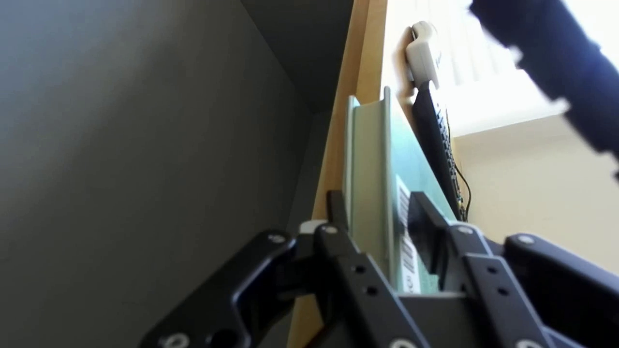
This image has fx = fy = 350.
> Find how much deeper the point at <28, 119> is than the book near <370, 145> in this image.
By about 8.2cm.
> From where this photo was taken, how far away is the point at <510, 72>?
81.6cm from the camera.
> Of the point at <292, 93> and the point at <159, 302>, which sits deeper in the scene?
The point at <292, 93> is deeper.
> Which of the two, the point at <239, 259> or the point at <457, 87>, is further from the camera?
Looks like the point at <457, 87>.
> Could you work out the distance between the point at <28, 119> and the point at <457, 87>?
About 85.0cm.
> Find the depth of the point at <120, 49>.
I'd say 34.7cm.
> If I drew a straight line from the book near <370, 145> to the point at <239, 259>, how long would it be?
Straight line: 10.0cm.
